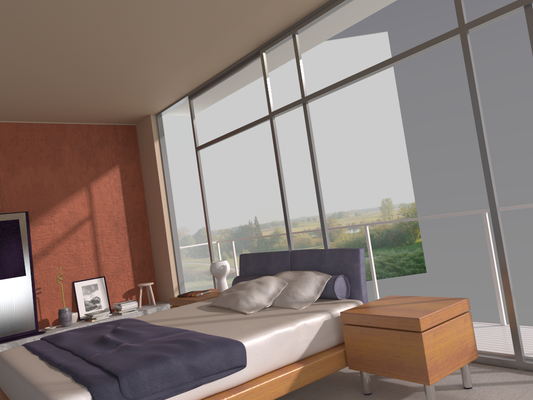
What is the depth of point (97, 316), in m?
6.420
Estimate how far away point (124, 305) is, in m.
6.646
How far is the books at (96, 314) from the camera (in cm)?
643.8
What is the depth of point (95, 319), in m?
6.413
